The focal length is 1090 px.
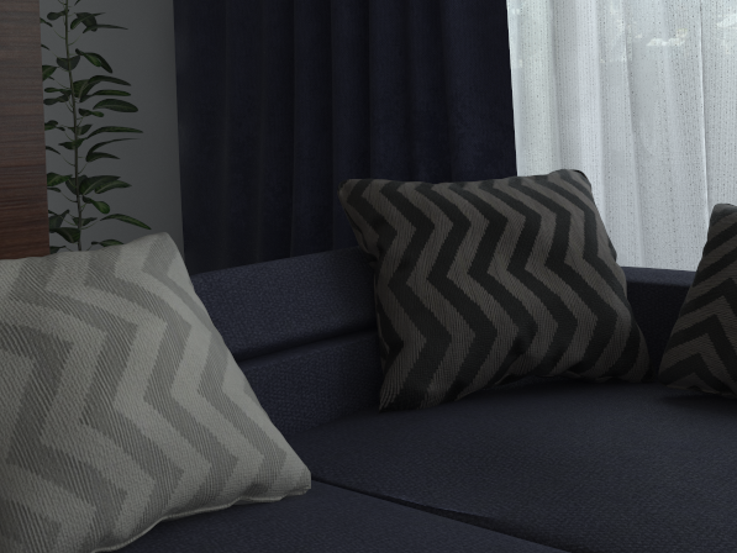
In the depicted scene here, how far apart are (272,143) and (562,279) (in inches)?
75.9

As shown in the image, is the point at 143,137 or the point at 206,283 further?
the point at 143,137

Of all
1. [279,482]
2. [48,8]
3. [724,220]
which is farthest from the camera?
[48,8]

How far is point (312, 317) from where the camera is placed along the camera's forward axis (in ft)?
6.96

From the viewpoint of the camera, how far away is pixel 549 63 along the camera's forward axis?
3.19 m

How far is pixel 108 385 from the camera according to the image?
151 centimetres

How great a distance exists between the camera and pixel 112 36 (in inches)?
159

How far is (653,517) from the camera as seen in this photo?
1.51m

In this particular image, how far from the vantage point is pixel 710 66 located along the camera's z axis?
2793 mm

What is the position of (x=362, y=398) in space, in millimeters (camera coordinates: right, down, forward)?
(-10, 232, 2179)

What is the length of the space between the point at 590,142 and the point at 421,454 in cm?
154

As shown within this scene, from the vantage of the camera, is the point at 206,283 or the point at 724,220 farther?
the point at 724,220

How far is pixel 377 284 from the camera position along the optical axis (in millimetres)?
2197

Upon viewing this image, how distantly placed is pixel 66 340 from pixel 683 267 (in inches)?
75.7

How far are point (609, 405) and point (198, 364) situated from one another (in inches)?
31.7

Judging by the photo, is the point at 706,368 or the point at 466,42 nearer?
the point at 706,368

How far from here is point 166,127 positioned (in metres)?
4.26

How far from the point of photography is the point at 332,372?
6.96 feet

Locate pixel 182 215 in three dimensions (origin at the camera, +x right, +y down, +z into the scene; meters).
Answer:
(-0.73, -0.24, 4.35)

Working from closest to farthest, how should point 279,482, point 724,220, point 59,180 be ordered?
point 279,482
point 724,220
point 59,180

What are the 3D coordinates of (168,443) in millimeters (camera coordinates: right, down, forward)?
(-269, 222, 1540)

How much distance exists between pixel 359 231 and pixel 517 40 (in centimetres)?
122

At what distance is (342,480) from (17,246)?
51.0 inches
